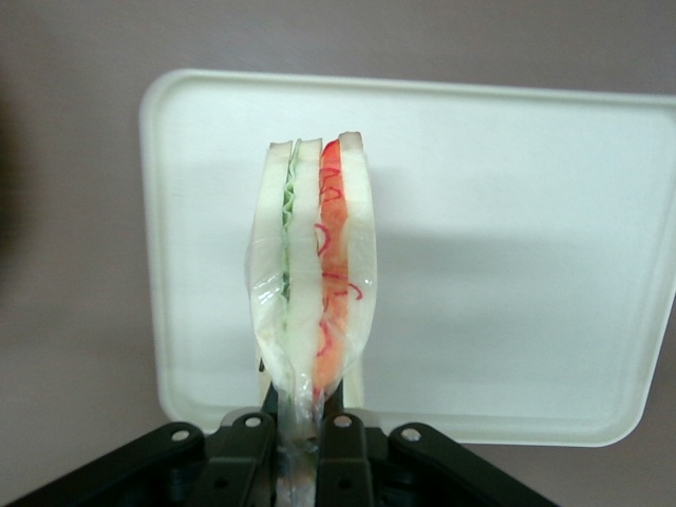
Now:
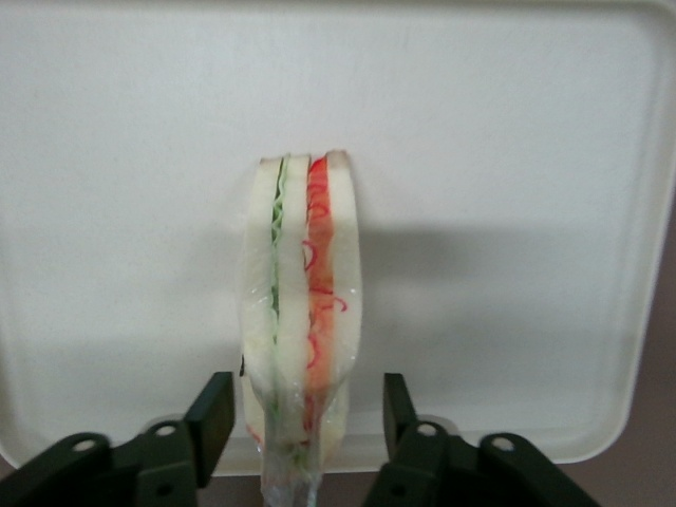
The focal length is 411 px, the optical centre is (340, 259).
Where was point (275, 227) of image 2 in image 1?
moved
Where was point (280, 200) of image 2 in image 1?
moved
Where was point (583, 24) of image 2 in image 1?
[628, 113]
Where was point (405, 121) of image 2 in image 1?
[488, 177]
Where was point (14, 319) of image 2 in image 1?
[183, 307]
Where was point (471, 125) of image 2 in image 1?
[537, 182]
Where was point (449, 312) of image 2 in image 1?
[508, 321]
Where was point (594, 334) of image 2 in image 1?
[620, 345]
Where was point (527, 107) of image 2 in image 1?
[581, 171]
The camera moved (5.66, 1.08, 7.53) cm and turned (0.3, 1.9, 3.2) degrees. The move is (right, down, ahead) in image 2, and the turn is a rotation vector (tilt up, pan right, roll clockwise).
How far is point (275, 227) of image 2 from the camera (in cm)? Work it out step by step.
Same point in image 1: it moved, so can't triangulate
Depth ≈ 17.1 cm
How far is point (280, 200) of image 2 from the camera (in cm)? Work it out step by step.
Same point in image 1: it moved, so can't triangulate
Depth ≈ 18.5 cm
